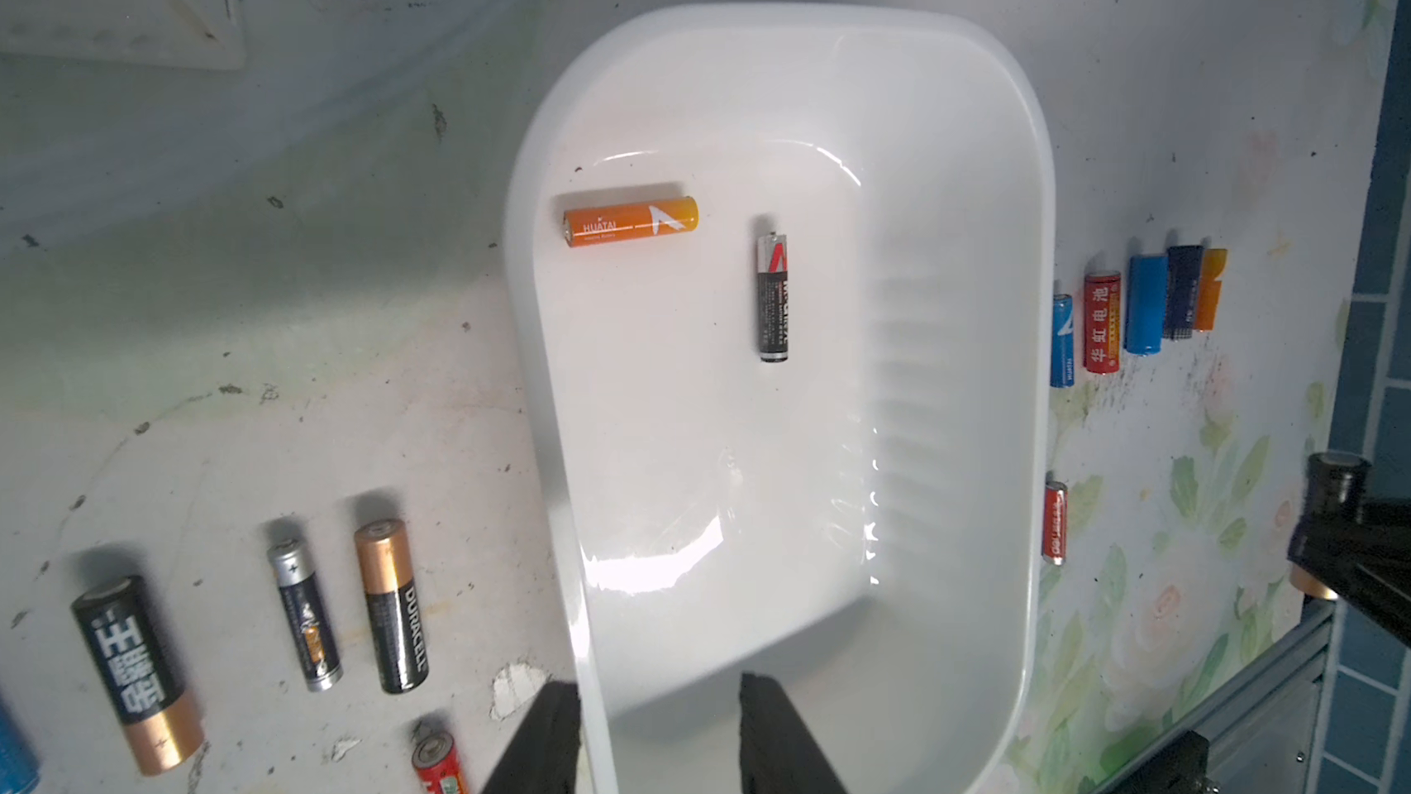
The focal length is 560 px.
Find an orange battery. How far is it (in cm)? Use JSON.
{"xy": [629, 221], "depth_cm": 17.2}
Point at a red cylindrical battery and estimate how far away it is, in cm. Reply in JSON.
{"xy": [1103, 286], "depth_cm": 27.4}
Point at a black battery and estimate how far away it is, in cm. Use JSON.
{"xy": [772, 245], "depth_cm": 19.5}
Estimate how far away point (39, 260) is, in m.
0.130
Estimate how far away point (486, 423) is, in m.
0.176
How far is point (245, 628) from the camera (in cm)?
16.0
